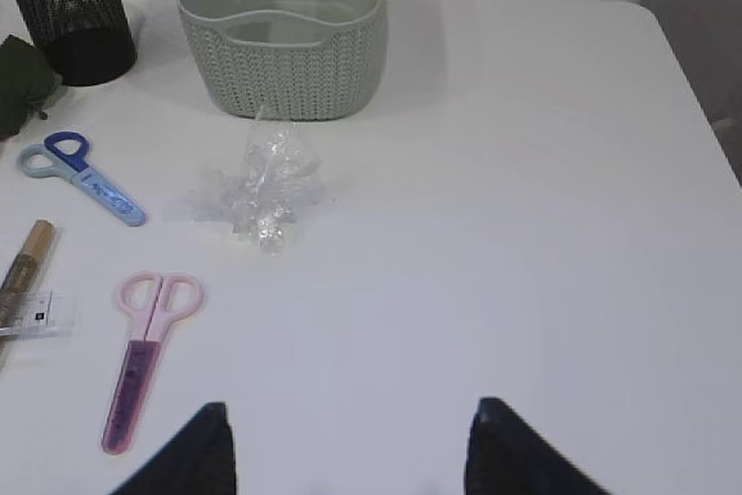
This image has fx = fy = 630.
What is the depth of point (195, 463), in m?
0.092
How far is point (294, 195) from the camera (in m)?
0.472
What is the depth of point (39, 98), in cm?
50.9
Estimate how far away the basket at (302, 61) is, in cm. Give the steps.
Actual size ≈ 14.7 cm
Opposite edges: (196, 60), (384, 60)
Apparent size = 384 - 196 = 188 px
Distance from the camera = focal length × actual size / apparent size = 630 × 14.7 / 188 = 49.3 cm
